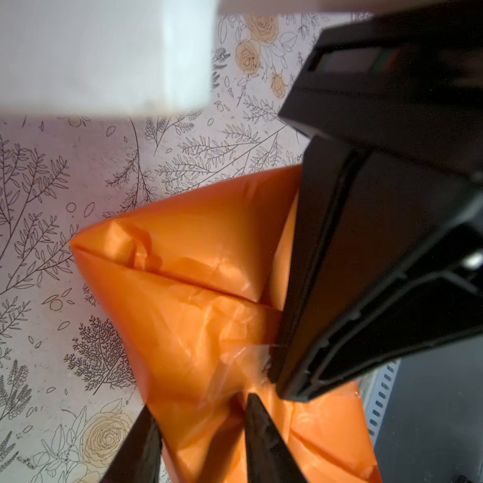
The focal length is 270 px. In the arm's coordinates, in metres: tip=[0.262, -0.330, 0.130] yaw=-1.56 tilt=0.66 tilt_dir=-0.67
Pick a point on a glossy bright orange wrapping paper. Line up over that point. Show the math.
Glossy bright orange wrapping paper: pixel (182, 265)
Where the gripper would land: (207, 403)
Offset right in the image ≈ -0.014 m
Offset up in the image ≈ 0.045 m
Image right, in the arm's axes = (cos(yaw), sin(yaw)) = (cos(-1.56), sin(-1.56)) = (0.011, -1.000)
Image up, in the arm's axes = (-sin(yaw), cos(yaw)) = (1.000, 0.011)
Move = offset right * image right + offset up * image up = -0.014 * (0.011, -1.000) + 0.045 * (1.000, 0.011) = (0.045, 0.014) m
Goal = tip + move = (0.262, -0.330) + (0.045, 0.014) = (0.307, -0.316) m
Length of the move = sqrt(0.045^2 + 0.014^2) = 0.047 m
Lined up to begin with (within 0.02 m)? 0.047 >= 0.02, so no
